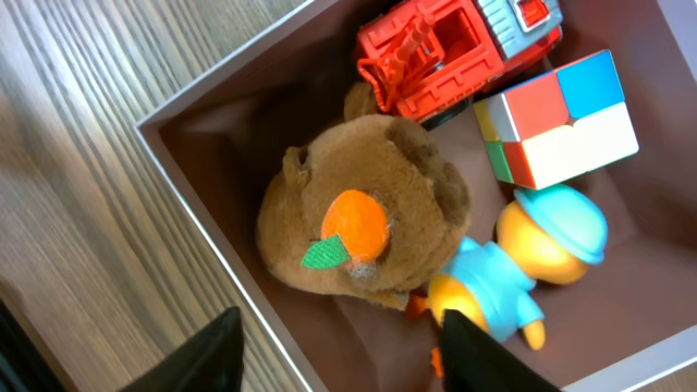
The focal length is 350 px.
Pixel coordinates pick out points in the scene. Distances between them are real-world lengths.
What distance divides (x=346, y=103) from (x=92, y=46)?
176 millimetres

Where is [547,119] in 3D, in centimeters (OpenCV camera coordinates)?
(9.3, -3.5, 16.1)

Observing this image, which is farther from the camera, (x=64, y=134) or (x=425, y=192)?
(x=64, y=134)

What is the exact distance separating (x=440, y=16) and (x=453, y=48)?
14 mm

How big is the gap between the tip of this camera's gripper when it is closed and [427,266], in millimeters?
43

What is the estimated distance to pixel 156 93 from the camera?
221 millimetres

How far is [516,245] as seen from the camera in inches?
7.28

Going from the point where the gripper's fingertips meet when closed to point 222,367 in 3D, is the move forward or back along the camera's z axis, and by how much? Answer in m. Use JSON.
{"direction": "back", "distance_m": 0.017}

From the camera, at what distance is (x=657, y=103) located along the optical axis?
0.149 meters

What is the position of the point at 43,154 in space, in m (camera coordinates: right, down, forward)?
(-0.201, -0.027, 0.233)

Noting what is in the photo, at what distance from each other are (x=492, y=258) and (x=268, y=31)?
0.511ft

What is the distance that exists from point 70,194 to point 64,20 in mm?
111

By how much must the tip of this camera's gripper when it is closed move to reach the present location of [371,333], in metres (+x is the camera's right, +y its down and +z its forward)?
(0.018, 0.058, 0.141)

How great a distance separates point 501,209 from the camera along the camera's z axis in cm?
21.8

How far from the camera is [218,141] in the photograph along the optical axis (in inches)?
7.87

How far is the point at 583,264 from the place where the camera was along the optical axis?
173 millimetres

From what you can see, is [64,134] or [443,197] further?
[64,134]

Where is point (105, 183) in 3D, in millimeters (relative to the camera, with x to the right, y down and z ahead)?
(-160, -8, 233)

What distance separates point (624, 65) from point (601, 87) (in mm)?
12

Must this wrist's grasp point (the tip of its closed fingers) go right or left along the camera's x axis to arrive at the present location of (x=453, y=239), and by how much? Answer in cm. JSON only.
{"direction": "right", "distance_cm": 3.8}

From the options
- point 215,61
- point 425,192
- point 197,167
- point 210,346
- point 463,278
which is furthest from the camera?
point 215,61

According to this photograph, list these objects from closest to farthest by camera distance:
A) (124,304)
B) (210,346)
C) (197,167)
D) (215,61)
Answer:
(210,346)
(197,167)
(215,61)
(124,304)

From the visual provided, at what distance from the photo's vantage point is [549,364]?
161 millimetres

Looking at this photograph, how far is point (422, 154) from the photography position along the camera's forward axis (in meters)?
0.121

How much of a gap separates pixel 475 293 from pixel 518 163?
0.223ft

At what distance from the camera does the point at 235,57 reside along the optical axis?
127 mm

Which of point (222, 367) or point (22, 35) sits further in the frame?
point (22, 35)
